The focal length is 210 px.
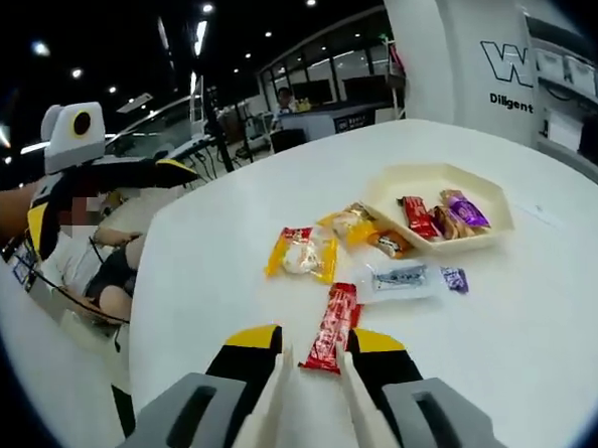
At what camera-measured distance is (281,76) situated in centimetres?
459.6

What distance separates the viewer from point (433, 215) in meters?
0.22

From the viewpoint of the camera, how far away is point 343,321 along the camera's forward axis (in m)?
0.15

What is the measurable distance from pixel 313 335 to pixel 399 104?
2793 millimetres

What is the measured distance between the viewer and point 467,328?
11.6 cm

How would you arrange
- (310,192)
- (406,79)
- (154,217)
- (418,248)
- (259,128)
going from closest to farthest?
(418,248), (310,192), (154,217), (406,79), (259,128)

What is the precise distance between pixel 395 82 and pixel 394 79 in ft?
0.13

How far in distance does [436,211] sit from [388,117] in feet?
8.24

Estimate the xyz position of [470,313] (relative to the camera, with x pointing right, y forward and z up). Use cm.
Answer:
(14.5, 12.5, -7.5)

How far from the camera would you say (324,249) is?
0.741 feet

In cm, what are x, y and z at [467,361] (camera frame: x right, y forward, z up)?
(12.3, 9.4, -10.2)

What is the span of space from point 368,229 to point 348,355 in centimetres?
16.9

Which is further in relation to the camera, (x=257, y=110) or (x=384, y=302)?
(x=257, y=110)

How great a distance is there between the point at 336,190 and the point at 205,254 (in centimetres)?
23.8

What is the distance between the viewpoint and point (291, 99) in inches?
102.84

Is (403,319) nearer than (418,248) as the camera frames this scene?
Yes

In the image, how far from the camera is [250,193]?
1.463ft

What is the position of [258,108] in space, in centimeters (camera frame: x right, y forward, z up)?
(-106.7, 476.4, 293.6)

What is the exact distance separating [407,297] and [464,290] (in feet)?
0.20

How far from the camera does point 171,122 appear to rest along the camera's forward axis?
13.221 ft

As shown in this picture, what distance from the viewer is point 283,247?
23.4 centimetres

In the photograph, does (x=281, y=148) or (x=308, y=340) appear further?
(x=281, y=148)

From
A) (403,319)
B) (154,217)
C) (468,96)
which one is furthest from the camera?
(468,96)
